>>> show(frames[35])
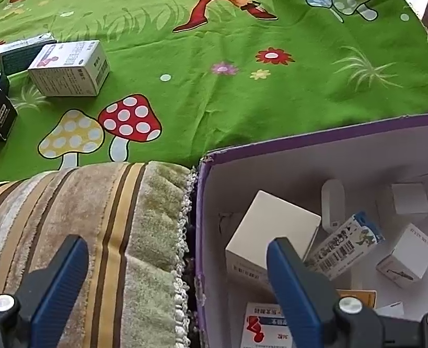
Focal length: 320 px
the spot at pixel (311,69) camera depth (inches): 11.1
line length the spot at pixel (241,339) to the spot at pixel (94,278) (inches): 5.8
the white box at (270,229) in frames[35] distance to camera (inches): 8.4
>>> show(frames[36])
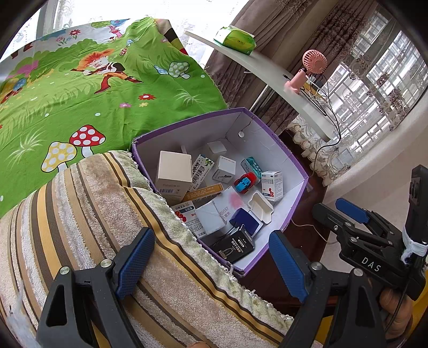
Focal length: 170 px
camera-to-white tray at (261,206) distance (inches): 14.3
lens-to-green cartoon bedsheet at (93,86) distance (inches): 9.7
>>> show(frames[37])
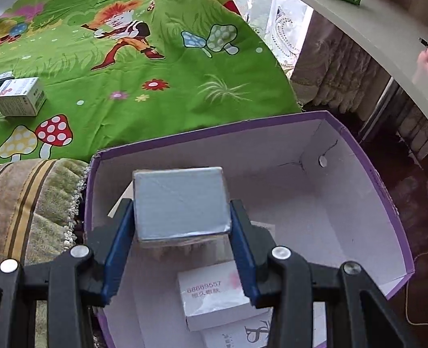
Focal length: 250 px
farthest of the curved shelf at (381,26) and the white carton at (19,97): curved shelf
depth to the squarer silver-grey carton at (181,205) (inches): 4.4
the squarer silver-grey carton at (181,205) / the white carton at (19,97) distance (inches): 11.3
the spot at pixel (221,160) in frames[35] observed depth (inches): 9.2
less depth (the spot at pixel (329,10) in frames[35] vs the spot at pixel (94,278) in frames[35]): spot at pixel (94,278) in frames[35]
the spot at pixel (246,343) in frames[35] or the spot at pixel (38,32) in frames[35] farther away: spot at pixel (38,32) in frames[35]
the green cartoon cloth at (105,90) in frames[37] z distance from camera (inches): 12.0
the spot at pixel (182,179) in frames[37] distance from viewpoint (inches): 4.6
